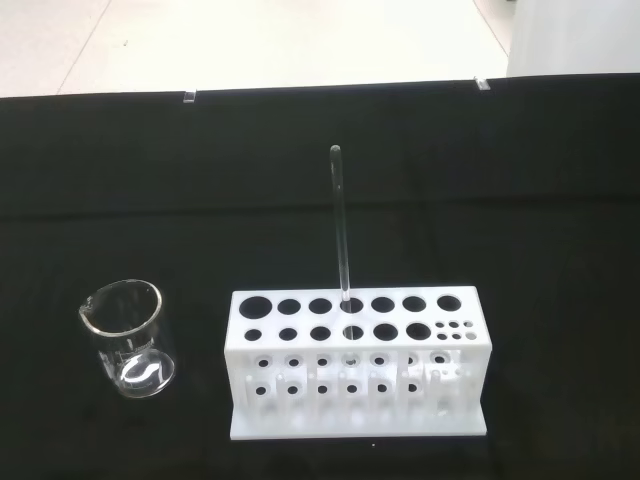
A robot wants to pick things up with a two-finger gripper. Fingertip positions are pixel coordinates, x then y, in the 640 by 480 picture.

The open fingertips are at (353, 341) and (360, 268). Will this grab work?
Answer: Yes

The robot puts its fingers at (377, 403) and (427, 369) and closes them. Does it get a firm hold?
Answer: No

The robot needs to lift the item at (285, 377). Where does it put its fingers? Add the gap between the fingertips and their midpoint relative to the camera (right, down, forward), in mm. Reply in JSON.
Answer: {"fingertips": [[310, 196], [369, 173]], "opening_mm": 56, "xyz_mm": [14, -45, 482]}

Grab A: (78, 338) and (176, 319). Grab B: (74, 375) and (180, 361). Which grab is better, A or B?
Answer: A

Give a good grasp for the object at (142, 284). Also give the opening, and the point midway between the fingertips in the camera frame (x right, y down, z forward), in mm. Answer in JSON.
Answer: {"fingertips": [[77, 345], [176, 311]], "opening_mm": 90, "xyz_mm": [-179, 81, 565]}

